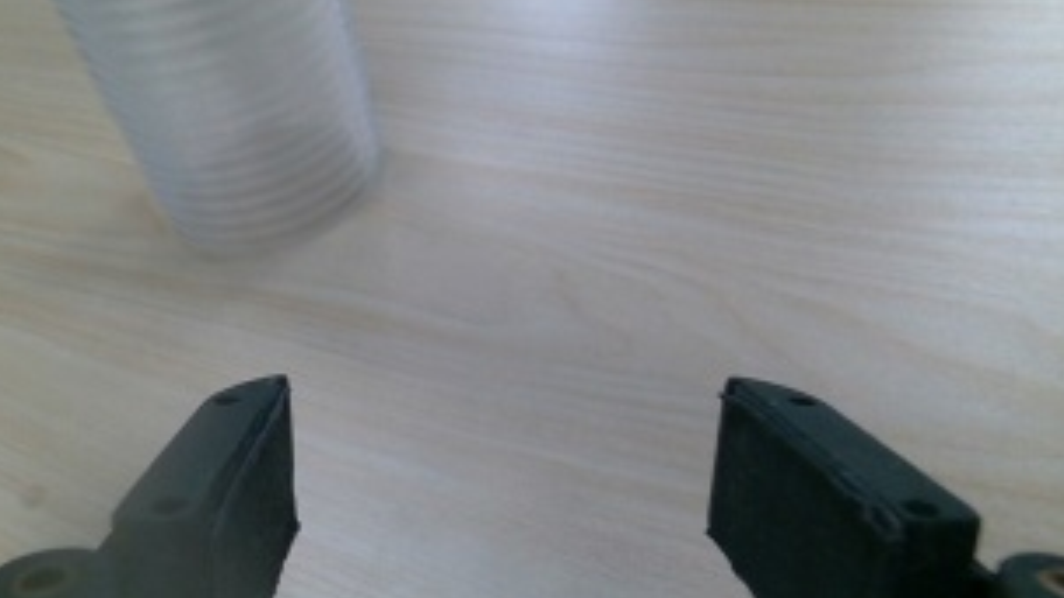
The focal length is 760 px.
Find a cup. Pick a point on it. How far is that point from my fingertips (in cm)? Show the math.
Where the fingertips would meet: pixel (495, 442), depth ≈ 11.2 cm
Cup: pixel (211, 43), depth ≈ 17.0 cm
Forward = object depth − fingertip depth = 17.0 − 11.2 = 5.8 cm
Right of the fingertips ≈ -5.9 cm
Down from the fingertips ≈ -8.5 cm
Total distance = √(forward² + right² + down²) = √(5.8² + (-5.9)² + (-8.5)²) = 11.9 cm
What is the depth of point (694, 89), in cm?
23.1
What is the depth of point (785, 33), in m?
0.24
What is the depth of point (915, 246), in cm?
17.2
